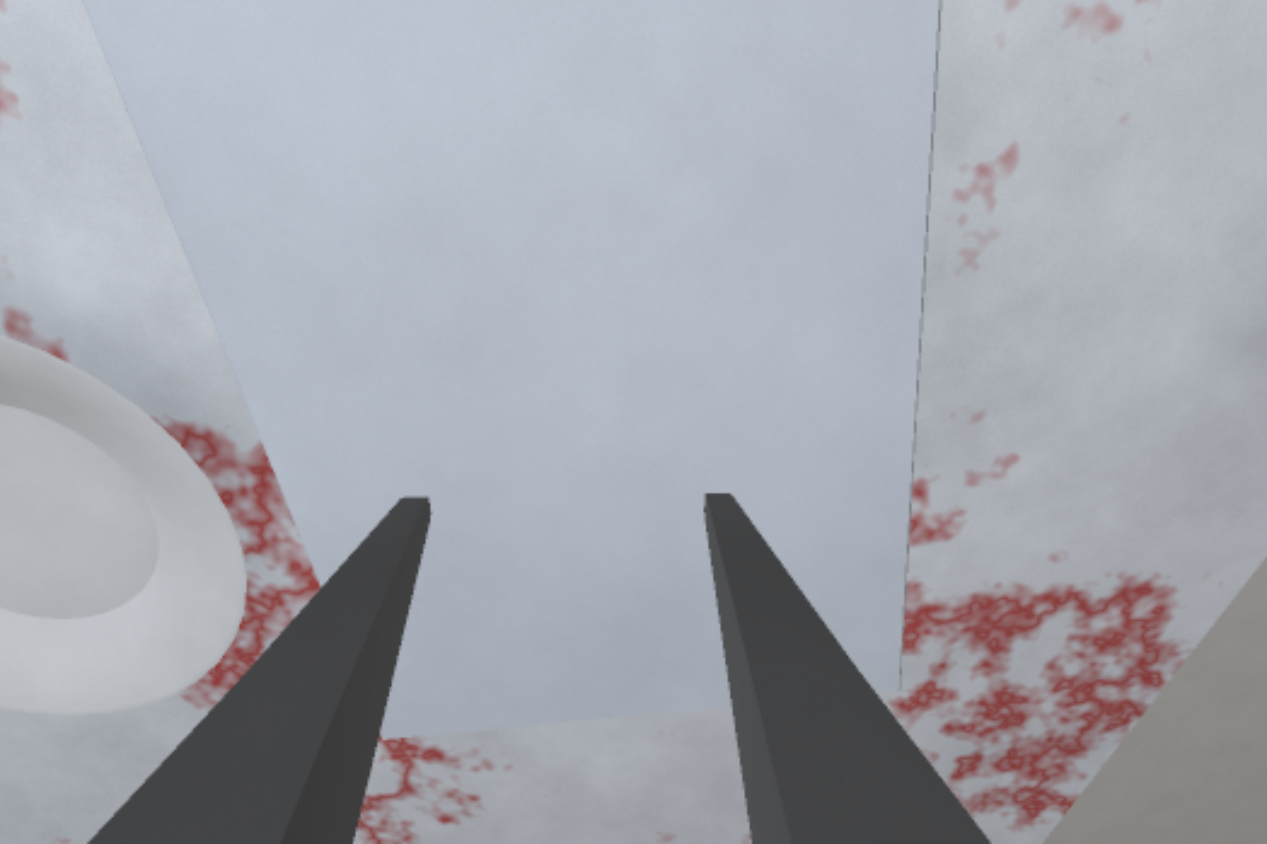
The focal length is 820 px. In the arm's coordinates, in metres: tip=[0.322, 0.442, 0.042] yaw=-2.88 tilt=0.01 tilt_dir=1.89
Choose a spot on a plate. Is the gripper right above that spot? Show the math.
Plate: at (18, 525)
Going straight down, the gripper lands at: (571, 439)
Offset right in the image ≈ -0.218 m
Offset up in the image ≈ -0.076 m
Image right, in the arm's axes = (cos(yaw), sin(yaw)) = (cos(-2.88), sin(-2.88)) = (-0.966, -0.259)
Image up, in the arm's axes = (-sin(yaw), cos(yaw)) = (0.259, -0.966)
Move = offset right × image right + offset up × image up = -0.218 × (-0.966, -0.259) + (-0.076) × (0.259, -0.966) = (0.191, 0.130) m
Target = tip + move = (0.322, 0.442) + (0.191, 0.130) = (0.513, 0.572) m
Length of the move = √(0.191² + 0.130²) = 0.231 m
Lined up (within 0.02 m)? 0.231 ≥ 0.02, so no
